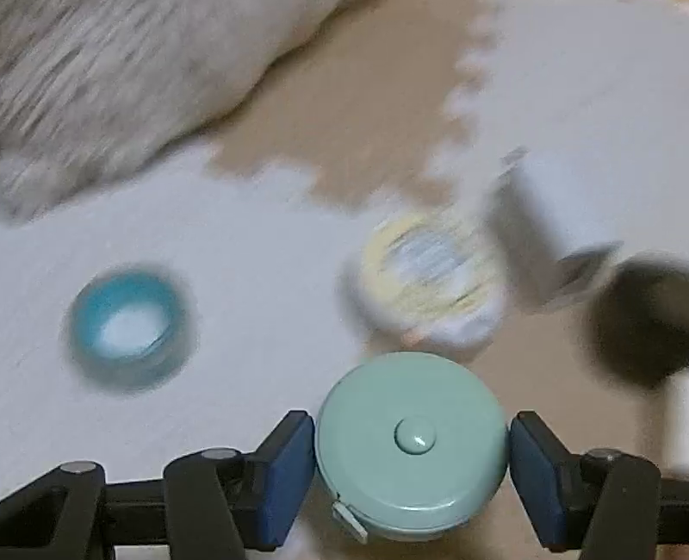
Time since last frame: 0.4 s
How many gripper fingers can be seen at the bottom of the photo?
There are two gripper fingers.
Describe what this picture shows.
A gripper holds a round mint-green object above a white and tan interlocking mat, with a teal ring, a round yellow-and-white item and other blurry objects lying around and something grey and furry at the top left.
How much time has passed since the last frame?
0.4 s
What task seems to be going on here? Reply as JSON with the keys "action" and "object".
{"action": "gripping", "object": "round mint-green object"}
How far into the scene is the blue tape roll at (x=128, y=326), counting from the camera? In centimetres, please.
21.0
